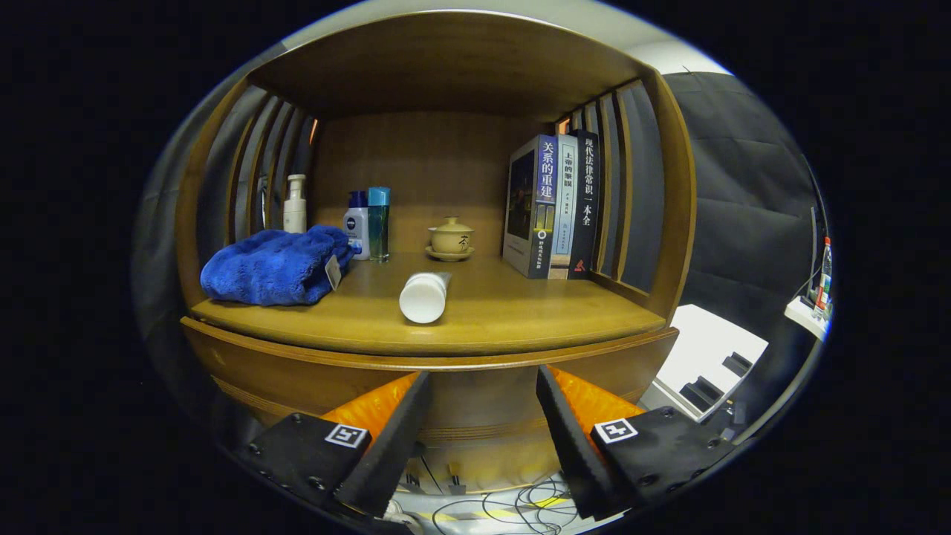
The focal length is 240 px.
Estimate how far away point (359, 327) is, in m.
0.177
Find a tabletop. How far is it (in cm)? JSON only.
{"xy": [519, 312], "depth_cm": 23.2}
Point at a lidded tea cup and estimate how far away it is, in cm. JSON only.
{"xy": [449, 238], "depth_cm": 41.1}
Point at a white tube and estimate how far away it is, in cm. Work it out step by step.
Pixel: (424, 296)
Edges: (401, 292), (446, 300)
Span in pixels = sqrt((446 - 401)**2 + (300 - 292)**2) = 46 px
Actual span ~ 3.6 cm
Distance from the camera = focal length * actual span / span in pixels = 240 * 3.6 / 46 = 18.8 cm
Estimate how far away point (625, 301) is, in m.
0.269
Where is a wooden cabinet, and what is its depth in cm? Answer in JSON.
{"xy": [672, 223], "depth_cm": 19.7}
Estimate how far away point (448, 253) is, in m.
0.420
